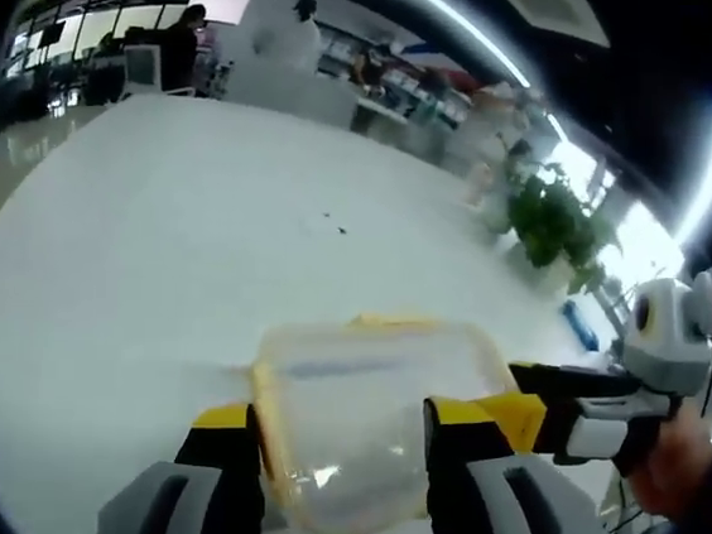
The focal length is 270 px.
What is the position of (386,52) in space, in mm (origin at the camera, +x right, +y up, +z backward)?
(519, 3337, -3154)

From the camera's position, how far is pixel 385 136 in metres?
2.908

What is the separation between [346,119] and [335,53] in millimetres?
3472

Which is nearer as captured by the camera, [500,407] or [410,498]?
[500,407]

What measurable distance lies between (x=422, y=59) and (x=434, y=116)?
3.553 feet

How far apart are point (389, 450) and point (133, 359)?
0.188m

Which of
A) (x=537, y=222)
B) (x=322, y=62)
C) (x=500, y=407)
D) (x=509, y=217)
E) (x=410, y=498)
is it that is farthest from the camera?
(x=322, y=62)

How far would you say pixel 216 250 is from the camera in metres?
0.228

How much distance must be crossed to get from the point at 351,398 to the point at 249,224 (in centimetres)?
20.7

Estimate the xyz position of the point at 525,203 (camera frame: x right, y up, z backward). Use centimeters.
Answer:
(42.2, 16.0, -55.7)

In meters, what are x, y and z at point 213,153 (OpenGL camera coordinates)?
(-0.226, 0.186, -0.360)

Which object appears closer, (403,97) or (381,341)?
(381,341)

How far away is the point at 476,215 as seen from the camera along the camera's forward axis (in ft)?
2.501

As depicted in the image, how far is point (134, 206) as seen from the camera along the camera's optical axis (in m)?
0.212

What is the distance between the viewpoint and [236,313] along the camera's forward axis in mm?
193

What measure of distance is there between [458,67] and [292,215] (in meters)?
5.114

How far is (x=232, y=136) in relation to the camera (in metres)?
0.436

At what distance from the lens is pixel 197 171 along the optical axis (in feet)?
1.005

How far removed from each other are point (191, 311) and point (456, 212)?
650 mm

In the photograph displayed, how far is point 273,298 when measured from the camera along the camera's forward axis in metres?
0.221

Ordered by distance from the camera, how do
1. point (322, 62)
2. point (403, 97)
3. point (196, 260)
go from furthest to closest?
point (403, 97) → point (322, 62) → point (196, 260)

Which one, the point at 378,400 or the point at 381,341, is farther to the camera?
the point at 381,341

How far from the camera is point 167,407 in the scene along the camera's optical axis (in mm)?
118
